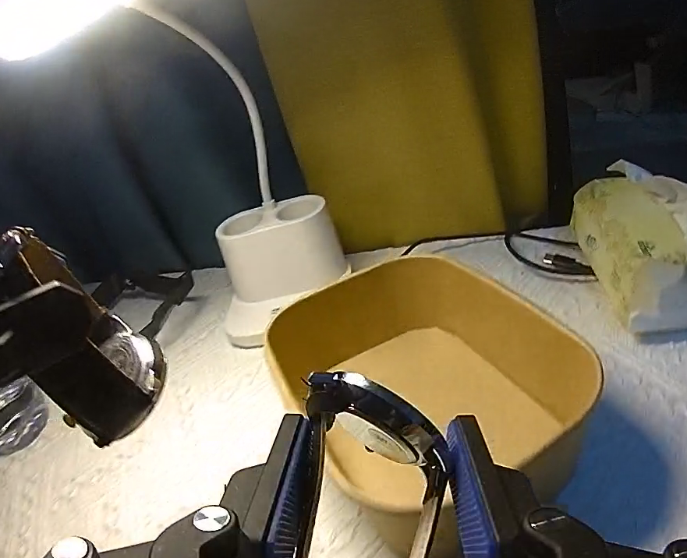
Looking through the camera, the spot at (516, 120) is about 34.2 centimeters away.
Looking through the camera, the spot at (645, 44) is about 31.0 centimeters away.
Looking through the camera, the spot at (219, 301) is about 42.4 centimeters away.
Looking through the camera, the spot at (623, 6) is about 29.7 centimeters away.
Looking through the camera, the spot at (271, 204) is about 37.4 centimeters away.
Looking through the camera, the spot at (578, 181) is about 38.5 centimeters away.
